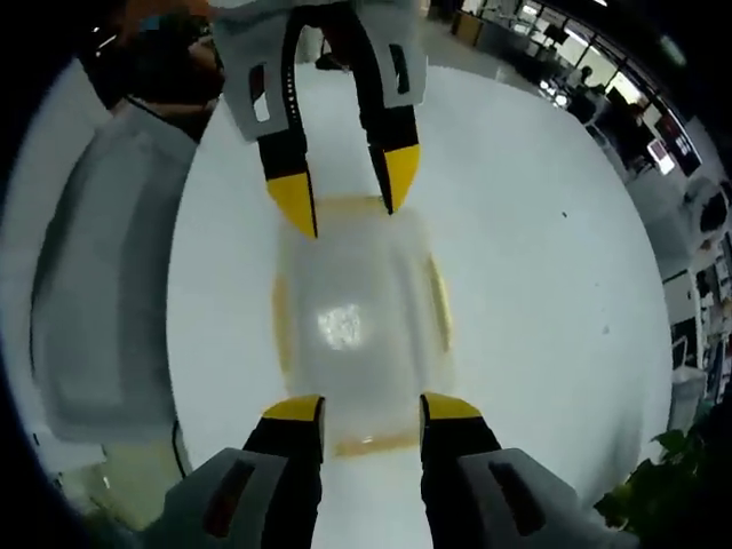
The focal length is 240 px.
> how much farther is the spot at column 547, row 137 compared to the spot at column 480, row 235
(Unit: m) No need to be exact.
The depth of the spot at column 547, row 137 minus the depth of the spot at column 480, row 235 comes out to 0.13 meters.
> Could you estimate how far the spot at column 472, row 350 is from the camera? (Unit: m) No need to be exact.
The spot at column 472, row 350 lies at roughly 0.23 meters from the camera.
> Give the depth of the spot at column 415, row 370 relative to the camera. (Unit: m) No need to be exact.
The distance between the lens and the spot at column 415, row 370 is 0.22 meters.
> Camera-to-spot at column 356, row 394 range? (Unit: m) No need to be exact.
Looking through the camera, the spot at column 356, row 394 is about 0.20 meters away.
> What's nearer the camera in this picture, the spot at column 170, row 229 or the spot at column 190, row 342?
Depth-wise, of the spot at column 170, row 229 and the spot at column 190, row 342, the nearer is the spot at column 190, row 342.
